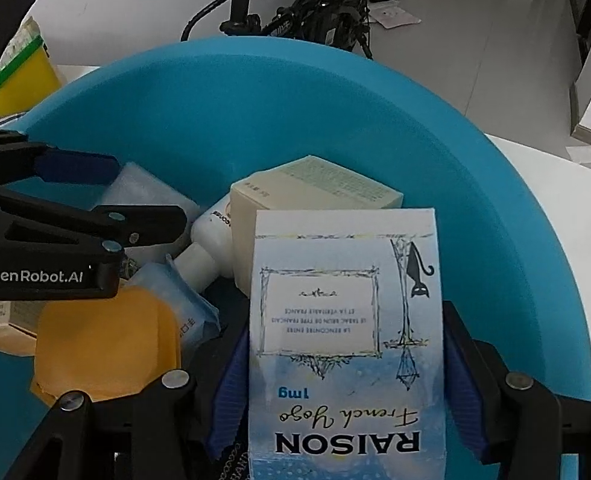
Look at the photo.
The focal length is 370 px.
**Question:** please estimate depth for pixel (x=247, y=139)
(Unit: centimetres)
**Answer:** about 21.7 cm

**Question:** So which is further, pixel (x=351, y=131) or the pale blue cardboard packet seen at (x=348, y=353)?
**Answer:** pixel (x=351, y=131)

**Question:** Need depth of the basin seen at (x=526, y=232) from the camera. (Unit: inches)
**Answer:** about 4.3 in

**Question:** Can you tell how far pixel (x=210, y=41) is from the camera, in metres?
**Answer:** about 0.197 m

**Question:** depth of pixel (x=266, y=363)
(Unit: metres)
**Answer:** about 0.101 m

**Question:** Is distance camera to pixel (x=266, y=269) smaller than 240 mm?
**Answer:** yes

